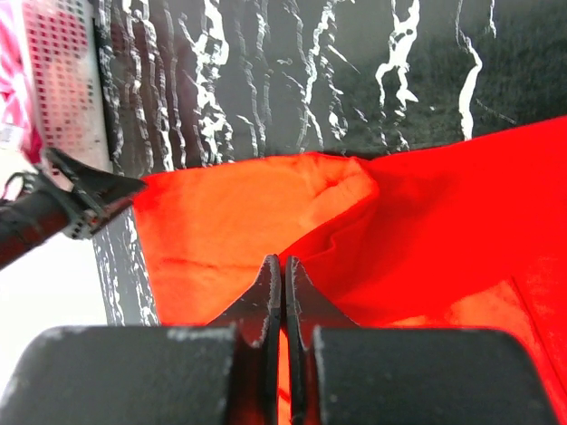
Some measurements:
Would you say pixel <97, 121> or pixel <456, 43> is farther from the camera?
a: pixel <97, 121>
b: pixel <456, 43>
a: pixel <97, 121>

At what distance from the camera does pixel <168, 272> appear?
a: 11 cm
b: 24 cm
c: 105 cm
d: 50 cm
d: 50 cm

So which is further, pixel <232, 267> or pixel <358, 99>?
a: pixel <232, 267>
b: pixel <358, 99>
a: pixel <232, 267>

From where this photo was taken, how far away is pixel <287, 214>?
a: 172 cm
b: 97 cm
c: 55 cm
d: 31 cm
d: 31 cm

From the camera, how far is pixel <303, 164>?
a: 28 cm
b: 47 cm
a: 28 cm

